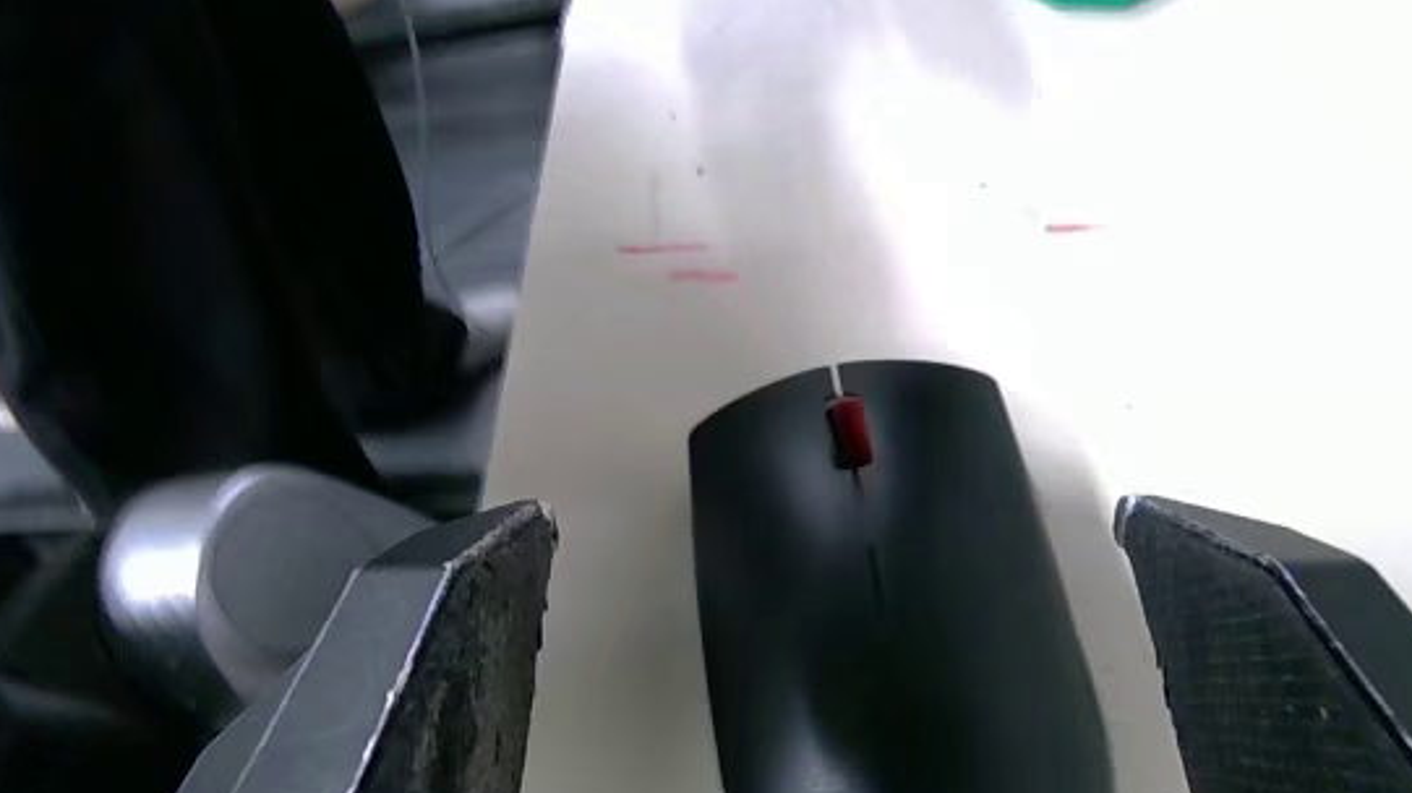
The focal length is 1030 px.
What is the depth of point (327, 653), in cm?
6.8
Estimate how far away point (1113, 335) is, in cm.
22.0
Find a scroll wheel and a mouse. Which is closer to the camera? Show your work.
Scroll wheel: at (852, 436), depth ≈ 17.5 cm
Mouse: at (904, 703), depth ≈ 15.0 cm
Depths: 15.0 < 17.5
Answer: mouse
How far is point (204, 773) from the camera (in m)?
0.06
